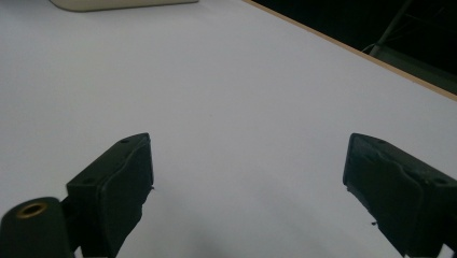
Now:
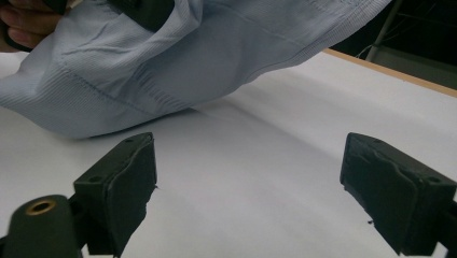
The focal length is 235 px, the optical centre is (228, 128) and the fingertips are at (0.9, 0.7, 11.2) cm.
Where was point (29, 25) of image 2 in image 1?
out of view
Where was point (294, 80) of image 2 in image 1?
[296, 72]
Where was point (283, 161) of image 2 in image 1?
[285, 156]
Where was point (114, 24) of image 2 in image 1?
out of view
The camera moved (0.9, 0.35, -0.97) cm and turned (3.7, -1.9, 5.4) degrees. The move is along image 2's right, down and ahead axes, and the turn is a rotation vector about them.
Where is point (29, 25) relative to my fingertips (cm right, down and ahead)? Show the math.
Same point in image 1: out of view, so can't triangulate
Estimated depth ~ 18.3 cm
Right of the camera ~ -15.6 cm
Down from the camera ~ -8.2 cm
From the fingertips = (right, down, depth) - fingertips = (-15.6, -8.2, 18.3) - (0.9, 0.7, 11.2) = (-16.5, -8.9, 7.1) cm
Would the fingertips close on that exact spot? no
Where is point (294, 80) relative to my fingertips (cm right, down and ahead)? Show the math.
Same point in image 1: (296, 72)
Lens distortion: small
Without the rotation = (296, 72) rotated by (-3.7, 1.9, -5.4) degrees = (299, 81)
Disparity in x = 299 - 294 = 5 px, too small to triangulate
Estimated depth ~ 33.8 cm
Right of the camera = (x - centre x) * depth / focal length = (294 - 228) * 33.8 / 235 = 9.5 cm
Down from the camera = (y - centre y) * depth / focal length = (80 - 128) * 33.8 / 235 = -6.9 cm
From the fingertips = (right, down, depth) - fingertips = (9.5, -6.9, 33.8) - (0.9, 0.7, 11.2) = (8.6, -7.6, 22.6) cm
Would the fingertips close on that exact spot? no
